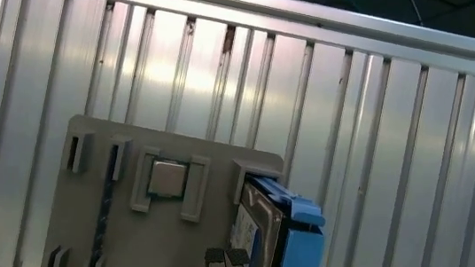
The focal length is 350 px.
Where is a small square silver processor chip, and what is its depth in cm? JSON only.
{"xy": [168, 174], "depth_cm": 32.4}
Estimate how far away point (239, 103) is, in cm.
34.5
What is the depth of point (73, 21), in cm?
33.9
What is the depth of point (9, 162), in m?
0.336
